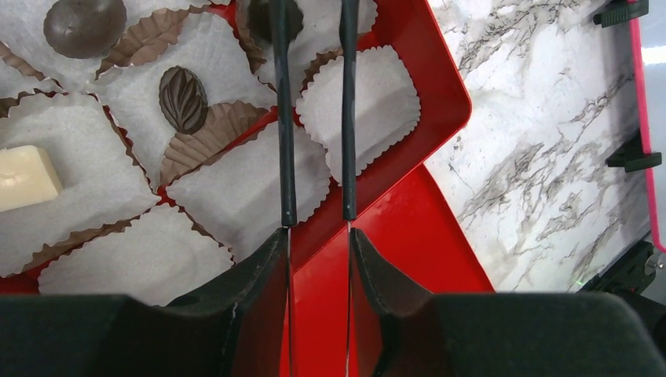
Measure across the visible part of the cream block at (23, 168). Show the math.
Real span ≈ 2.7 cm
Edges: (19, 147), (32, 204)
Apparent span = √((32 - 19)² + (204 - 147)²) = 58 px
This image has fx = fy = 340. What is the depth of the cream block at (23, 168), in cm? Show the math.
Depth = focal length · real span / apparent span = 340 · 2.7 / 58 = 15.8 cm
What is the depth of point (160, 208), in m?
0.184
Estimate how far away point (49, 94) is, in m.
0.155
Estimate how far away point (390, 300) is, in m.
0.073
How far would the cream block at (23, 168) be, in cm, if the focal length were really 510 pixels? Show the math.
Depth = focal length · real span / apparent span = 510 · 2.7 / 58 = 23.7 cm
